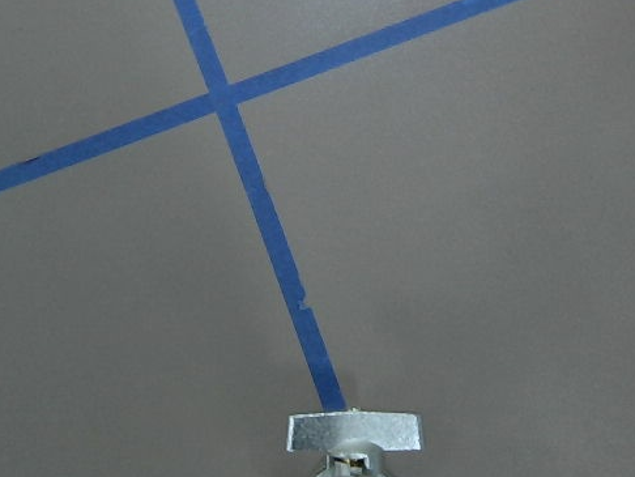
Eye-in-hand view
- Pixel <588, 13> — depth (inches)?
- 11.2 inches
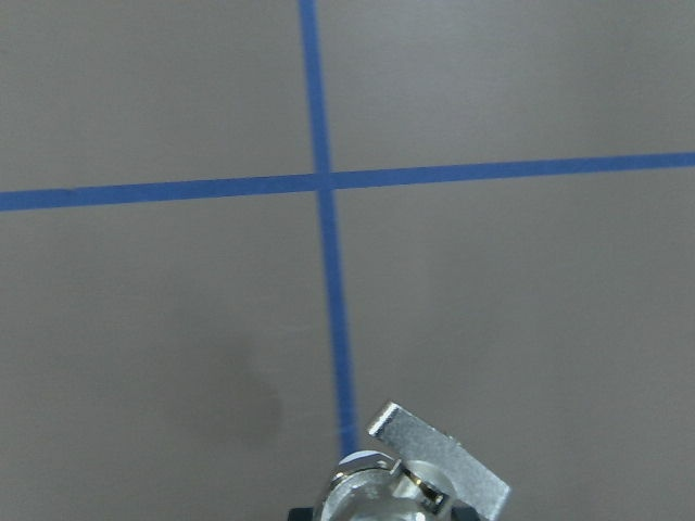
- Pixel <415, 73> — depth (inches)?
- 12.2 inches
